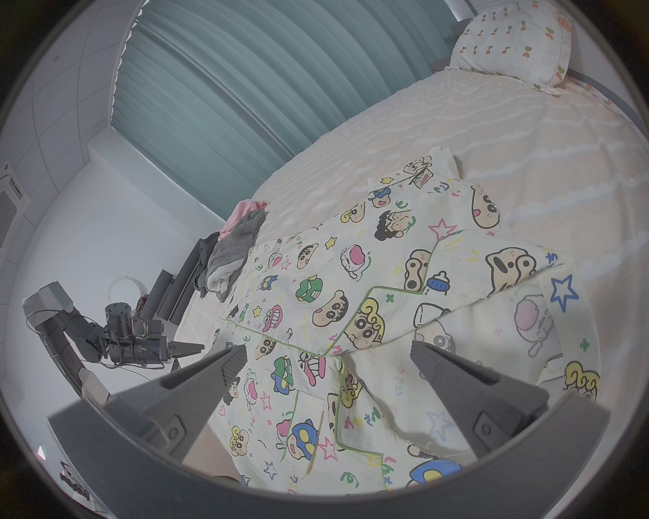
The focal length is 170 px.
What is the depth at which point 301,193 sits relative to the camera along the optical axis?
0.56 m

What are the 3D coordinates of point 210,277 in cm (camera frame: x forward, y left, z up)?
(48.0, 35.1, -5.3)

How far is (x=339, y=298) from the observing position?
21.2 cm

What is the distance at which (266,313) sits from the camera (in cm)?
29.2

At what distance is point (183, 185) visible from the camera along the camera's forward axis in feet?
6.30

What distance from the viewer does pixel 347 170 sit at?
0.41 m

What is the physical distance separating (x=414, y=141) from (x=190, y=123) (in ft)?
6.95

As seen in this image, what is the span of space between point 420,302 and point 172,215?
2.88 metres

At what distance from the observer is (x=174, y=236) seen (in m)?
1.96

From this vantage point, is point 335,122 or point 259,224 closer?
point 259,224

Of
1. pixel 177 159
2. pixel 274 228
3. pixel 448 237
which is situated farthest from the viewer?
pixel 177 159

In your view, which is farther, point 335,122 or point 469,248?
point 335,122

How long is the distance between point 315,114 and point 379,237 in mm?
1446

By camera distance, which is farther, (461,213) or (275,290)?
(275,290)

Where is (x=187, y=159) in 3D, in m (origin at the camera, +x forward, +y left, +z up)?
(1.569, 1.634, 1.200)

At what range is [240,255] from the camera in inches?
20.72

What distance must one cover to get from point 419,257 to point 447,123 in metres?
0.34

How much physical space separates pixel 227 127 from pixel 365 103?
1.24 meters

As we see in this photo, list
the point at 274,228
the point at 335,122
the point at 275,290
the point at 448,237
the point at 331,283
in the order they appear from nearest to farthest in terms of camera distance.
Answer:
the point at 448,237
the point at 331,283
the point at 275,290
the point at 274,228
the point at 335,122

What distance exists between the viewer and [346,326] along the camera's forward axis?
0.508 feet

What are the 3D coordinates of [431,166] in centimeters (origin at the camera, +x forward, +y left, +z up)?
(18.2, -13.3, 11.6)

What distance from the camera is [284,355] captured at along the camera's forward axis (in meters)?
0.21

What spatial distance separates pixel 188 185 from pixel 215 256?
7.583ft
